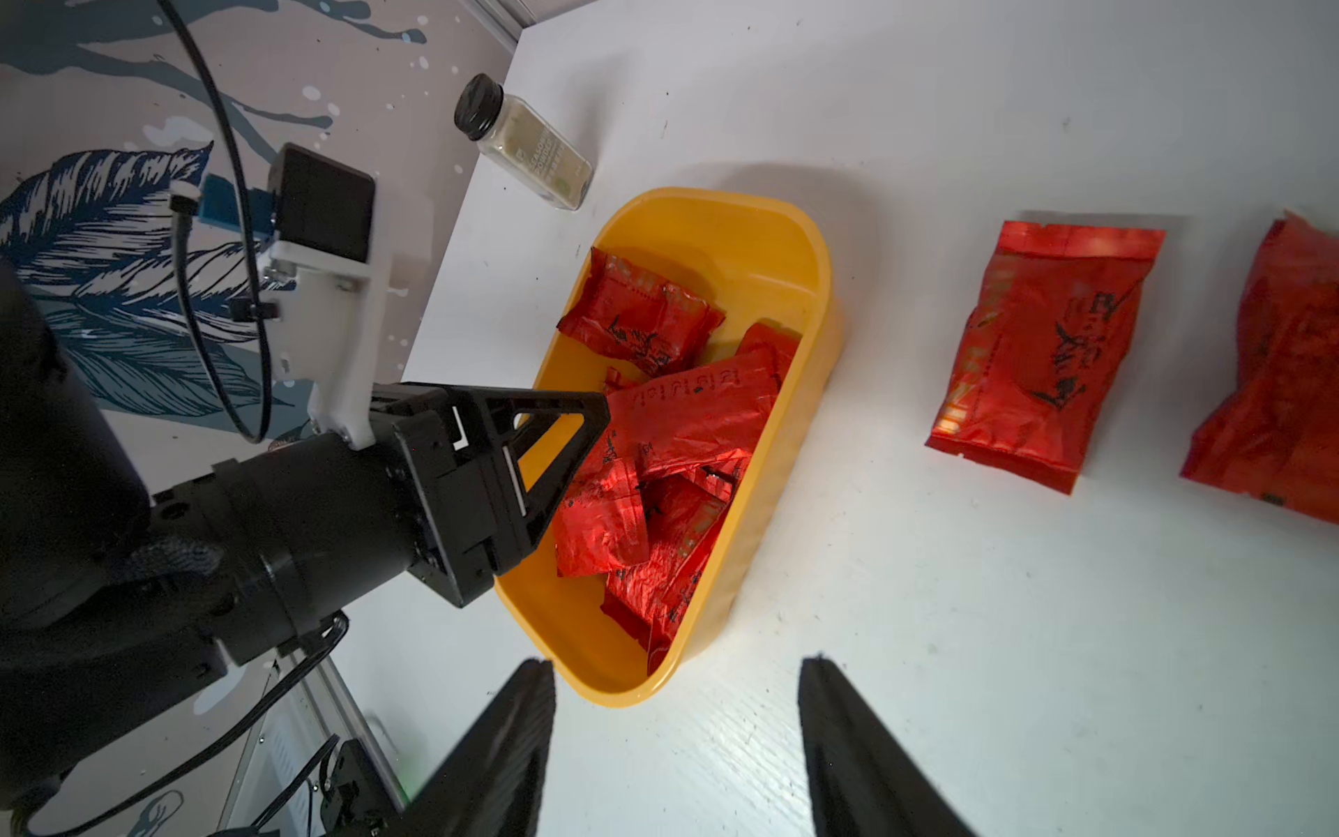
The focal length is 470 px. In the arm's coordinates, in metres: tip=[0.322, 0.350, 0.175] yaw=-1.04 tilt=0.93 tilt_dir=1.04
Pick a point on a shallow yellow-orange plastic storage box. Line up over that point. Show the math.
Shallow yellow-orange plastic storage box: pixel (741, 248)
Spot straight below the gripper: (860, 623)
Error right in the image ≈ -0.037 m
Error up in the image ≈ 0.189 m
Image right, in the arm's axes = (cos(yaw), sin(yaw)) = (cos(-1.04), sin(-1.04)) = (0.506, -0.862)
Image up, in the arm's axes = (-sin(yaw), cos(yaw)) = (0.862, 0.506)
Move = error right · image right + error up · image up = -0.037 · (0.506, -0.862) + 0.189 · (0.862, 0.506) = (0.144, 0.128) m
Target = tip + move = (0.322, 0.350) + (0.144, 0.128) = (0.466, 0.478) m
Length of the move = √(0.144² + 0.128²) = 0.193 m
Already lined up (within 0.02 m)? 0.193 ≥ 0.02, so no
